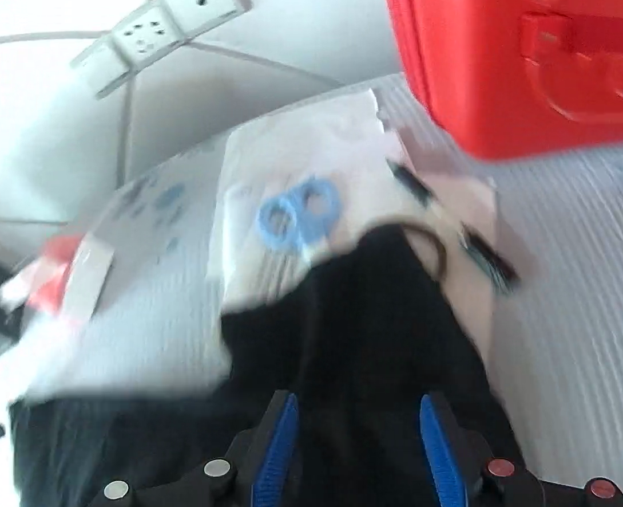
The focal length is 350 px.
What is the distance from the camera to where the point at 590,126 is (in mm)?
185

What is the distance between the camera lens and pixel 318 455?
0.159 meters

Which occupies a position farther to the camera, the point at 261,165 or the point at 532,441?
the point at 261,165

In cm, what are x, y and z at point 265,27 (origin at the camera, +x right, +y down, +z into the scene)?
(-7.0, -29.8, 39.4)

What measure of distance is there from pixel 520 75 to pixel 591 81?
0.182ft

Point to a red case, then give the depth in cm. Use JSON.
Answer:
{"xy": [555, 31], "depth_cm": 12.8}

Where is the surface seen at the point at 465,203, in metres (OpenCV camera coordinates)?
(0.100, -0.036, 0.216)

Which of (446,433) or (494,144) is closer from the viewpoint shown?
(446,433)

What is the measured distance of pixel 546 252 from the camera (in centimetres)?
18.4

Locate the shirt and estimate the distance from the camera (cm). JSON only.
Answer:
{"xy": [366, 318], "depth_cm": 19.2}

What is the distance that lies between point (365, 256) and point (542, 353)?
0.119 metres

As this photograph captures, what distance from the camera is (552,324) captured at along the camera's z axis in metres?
0.163

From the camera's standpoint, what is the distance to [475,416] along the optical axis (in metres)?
0.146

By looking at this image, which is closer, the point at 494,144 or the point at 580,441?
the point at 580,441

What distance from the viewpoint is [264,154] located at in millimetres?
312

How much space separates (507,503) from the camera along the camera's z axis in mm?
53

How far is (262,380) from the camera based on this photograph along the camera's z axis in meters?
0.197

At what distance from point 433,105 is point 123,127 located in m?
0.467

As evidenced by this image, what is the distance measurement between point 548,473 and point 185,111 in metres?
0.582
